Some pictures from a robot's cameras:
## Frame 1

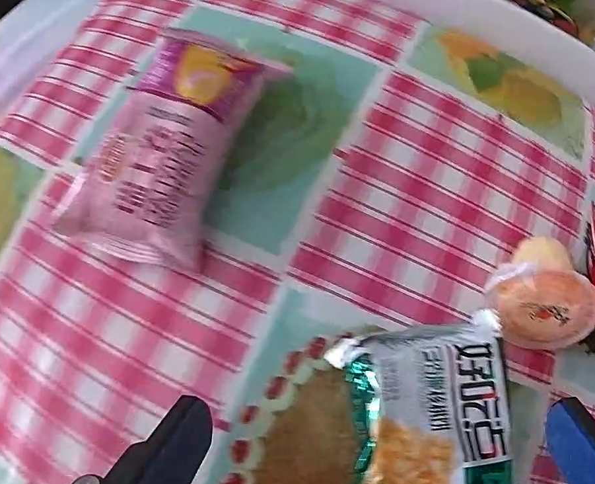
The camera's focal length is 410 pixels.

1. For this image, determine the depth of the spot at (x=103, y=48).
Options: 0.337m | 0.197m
0.197m
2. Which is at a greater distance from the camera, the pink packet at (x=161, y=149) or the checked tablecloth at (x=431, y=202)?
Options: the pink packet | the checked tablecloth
the checked tablecloth
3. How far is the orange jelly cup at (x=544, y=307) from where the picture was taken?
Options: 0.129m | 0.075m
0.129m
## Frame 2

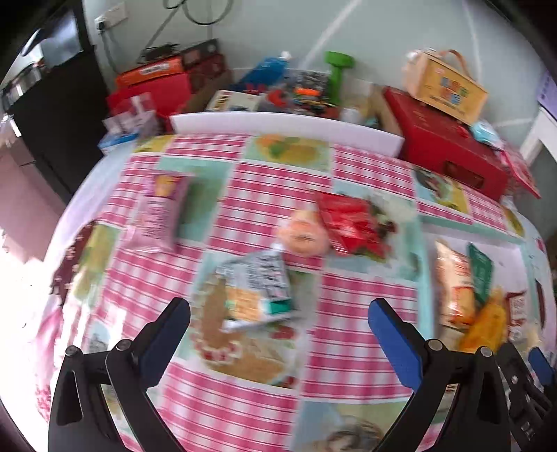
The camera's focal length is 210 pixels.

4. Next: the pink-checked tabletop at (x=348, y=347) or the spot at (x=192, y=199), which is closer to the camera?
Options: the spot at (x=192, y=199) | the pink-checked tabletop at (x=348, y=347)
the pink-checked tabletop at (x=348, y=347)
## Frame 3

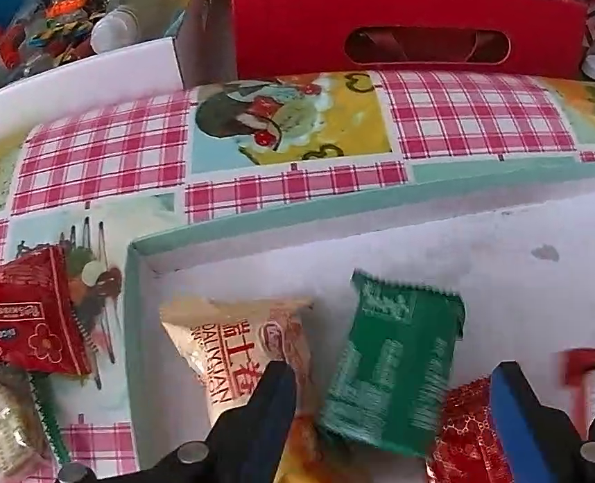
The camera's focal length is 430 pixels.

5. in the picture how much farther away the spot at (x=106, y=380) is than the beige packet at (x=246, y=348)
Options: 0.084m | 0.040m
0.040m
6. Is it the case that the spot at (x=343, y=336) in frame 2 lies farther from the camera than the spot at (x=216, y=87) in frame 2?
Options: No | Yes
No
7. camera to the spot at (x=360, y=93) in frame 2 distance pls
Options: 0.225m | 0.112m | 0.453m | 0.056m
0.453m
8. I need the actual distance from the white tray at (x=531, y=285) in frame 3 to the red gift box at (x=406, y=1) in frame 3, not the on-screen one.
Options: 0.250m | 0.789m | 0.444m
0.250m
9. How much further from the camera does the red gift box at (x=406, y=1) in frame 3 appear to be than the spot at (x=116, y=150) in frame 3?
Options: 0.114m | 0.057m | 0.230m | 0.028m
0.057m
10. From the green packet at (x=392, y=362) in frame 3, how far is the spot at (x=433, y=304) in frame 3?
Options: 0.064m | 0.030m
0.030m
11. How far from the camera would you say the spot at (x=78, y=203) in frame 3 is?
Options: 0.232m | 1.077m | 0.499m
0.232m
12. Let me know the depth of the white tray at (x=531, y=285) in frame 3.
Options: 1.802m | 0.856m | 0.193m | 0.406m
0.193m
